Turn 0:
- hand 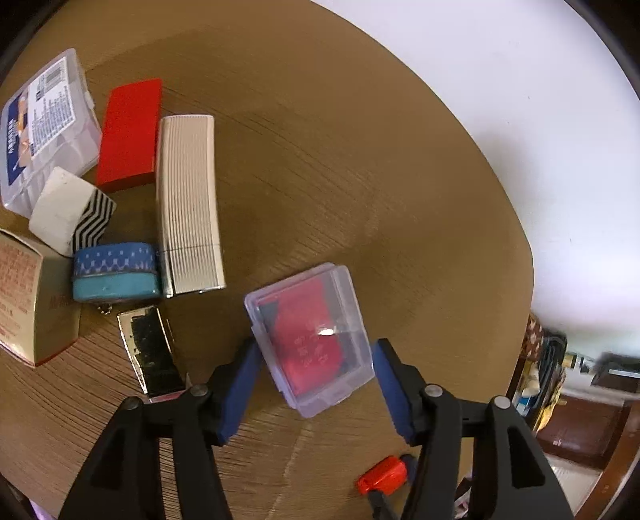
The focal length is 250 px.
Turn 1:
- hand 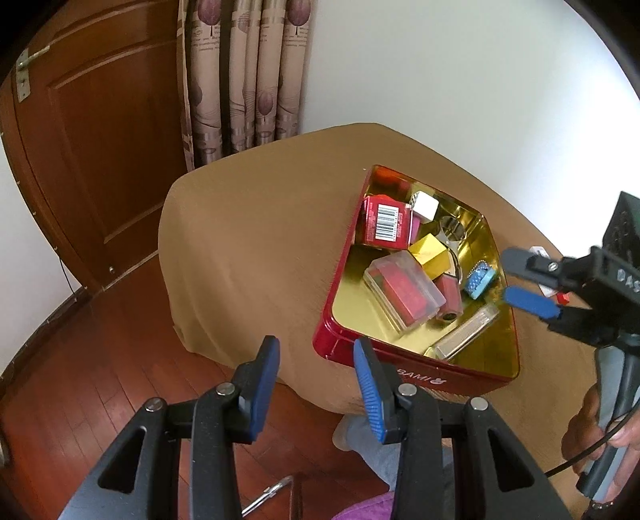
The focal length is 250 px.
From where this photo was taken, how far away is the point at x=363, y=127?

57.1 centimetres

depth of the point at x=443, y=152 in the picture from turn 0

20.1 centimetres

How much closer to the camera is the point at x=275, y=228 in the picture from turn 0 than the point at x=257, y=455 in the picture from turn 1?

43.4 centimetres

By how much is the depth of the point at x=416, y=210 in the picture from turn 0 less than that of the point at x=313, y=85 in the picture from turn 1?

48.1 centimetres

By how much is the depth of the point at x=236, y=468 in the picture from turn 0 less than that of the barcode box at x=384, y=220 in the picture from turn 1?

9.3 centimetres

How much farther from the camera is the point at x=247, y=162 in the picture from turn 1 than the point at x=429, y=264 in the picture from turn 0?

17.9 centimetres

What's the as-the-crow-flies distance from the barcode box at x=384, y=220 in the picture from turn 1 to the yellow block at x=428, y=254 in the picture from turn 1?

5.6 centimetres

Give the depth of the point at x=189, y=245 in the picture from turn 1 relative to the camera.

31.3 centimetres

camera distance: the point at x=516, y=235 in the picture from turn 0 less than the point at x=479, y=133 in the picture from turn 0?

No

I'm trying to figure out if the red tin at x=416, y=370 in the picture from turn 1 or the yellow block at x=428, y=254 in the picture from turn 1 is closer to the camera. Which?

The red tin

